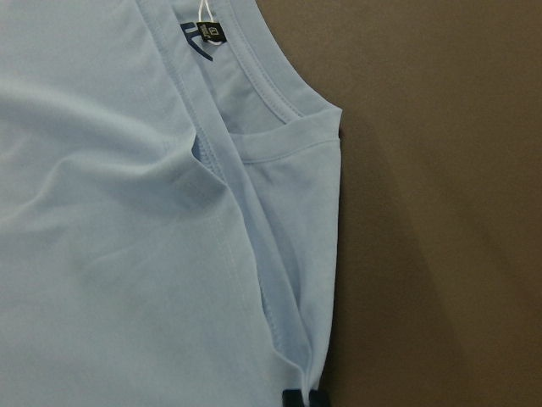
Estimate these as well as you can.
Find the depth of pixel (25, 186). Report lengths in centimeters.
23.9 centimeters or so.
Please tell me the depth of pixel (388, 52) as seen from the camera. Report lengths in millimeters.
It's 217 millimeters away.
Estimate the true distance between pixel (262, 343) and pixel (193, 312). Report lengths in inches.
The distance is about 1.7 inches.
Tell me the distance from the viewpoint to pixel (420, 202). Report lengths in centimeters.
Around 19.9 centimeters.
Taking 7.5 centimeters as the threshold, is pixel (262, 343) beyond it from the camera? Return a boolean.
true
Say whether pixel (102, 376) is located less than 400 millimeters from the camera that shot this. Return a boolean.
true
